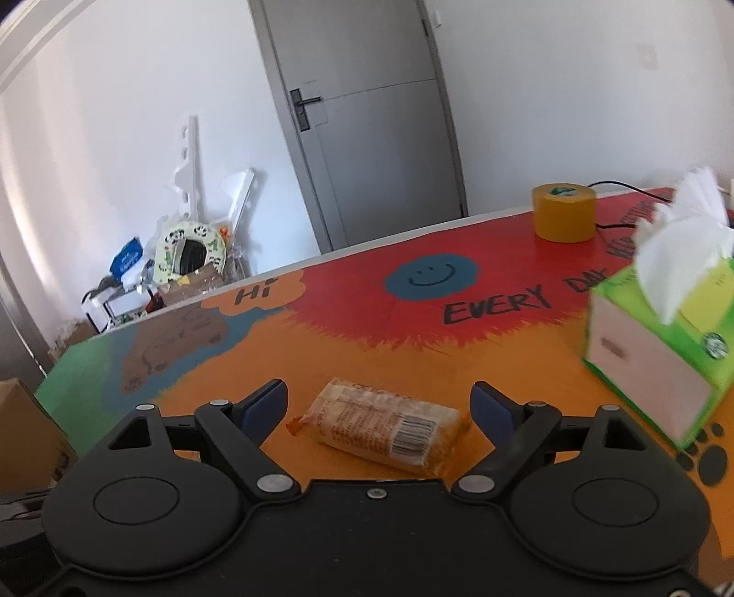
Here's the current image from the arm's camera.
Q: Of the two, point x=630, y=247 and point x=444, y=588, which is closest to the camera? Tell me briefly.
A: I'd say point x=444, y=588.
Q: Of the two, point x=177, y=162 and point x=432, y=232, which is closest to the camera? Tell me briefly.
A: I'd say point x=432, y=232.
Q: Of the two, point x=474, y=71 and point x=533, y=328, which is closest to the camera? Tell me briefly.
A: I'd say point x=533, y=328.
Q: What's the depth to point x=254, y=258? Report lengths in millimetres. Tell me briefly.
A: It's roughly 1828 millimeters from the lens.
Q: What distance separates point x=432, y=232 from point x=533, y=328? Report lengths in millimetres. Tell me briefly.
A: Close to 227 millimeters.
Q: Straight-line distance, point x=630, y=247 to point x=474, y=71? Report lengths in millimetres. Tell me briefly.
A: Around 1239 millimeters.
